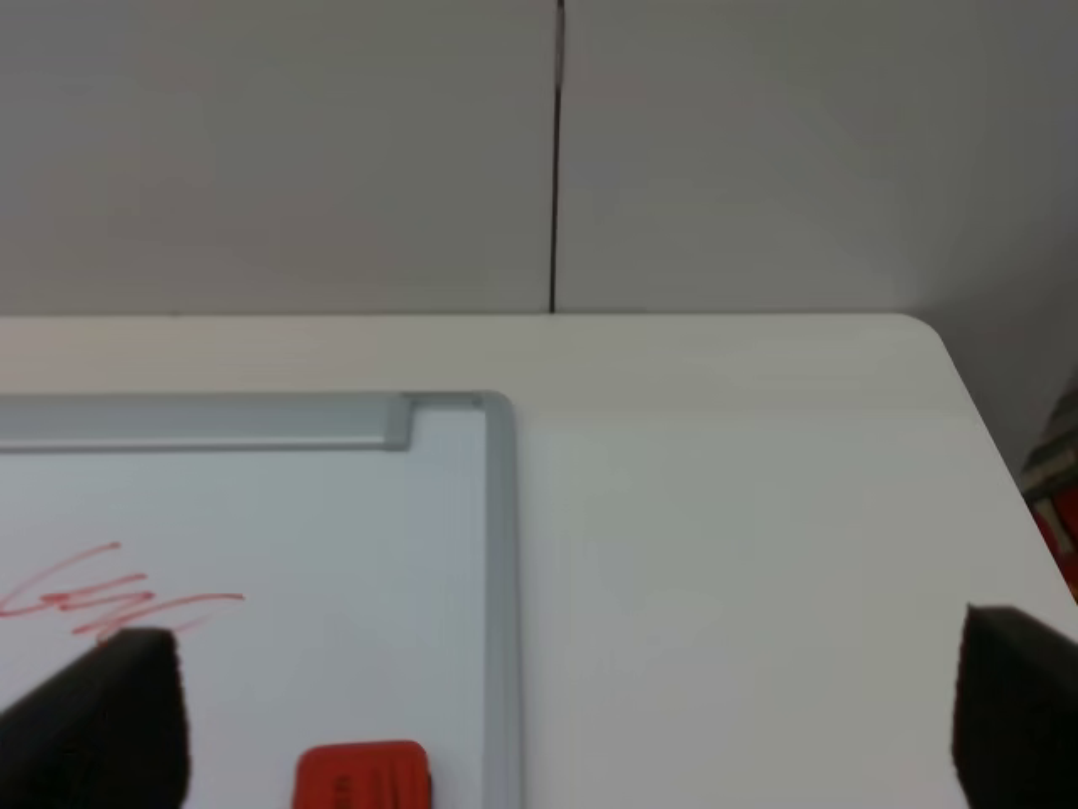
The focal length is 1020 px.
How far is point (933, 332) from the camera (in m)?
0.701
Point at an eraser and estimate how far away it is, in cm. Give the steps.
Location: (373, 774)
Opposite edges: (297, 775), (428, 775)
Span in the image = 428 - 297 = 131 px
True span ≈ 5.4 cm
Depth = focal length × true span / span in the image = 1020 × 5.4 / 131 = 42.0 cm
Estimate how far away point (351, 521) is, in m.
0.555
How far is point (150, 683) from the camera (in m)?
0.110
